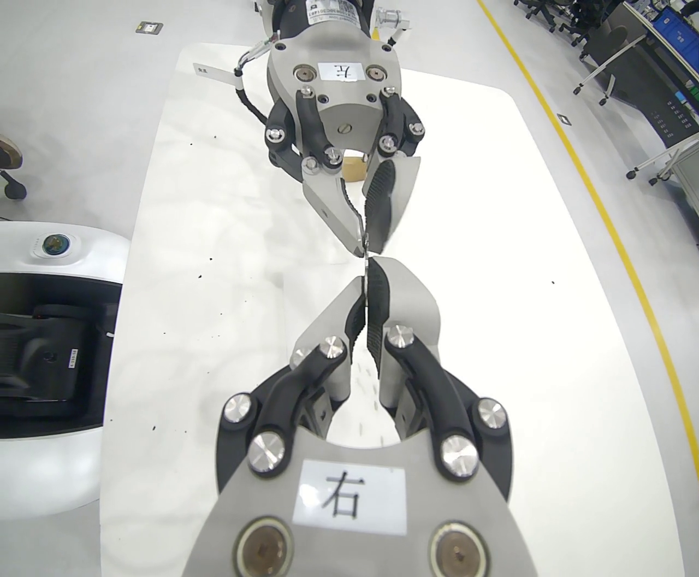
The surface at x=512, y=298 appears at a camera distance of 0.326 metres.
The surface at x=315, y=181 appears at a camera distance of 0.131 metres.
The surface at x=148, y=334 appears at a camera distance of 0.222 metres.
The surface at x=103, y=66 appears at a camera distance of 1.189 metres.
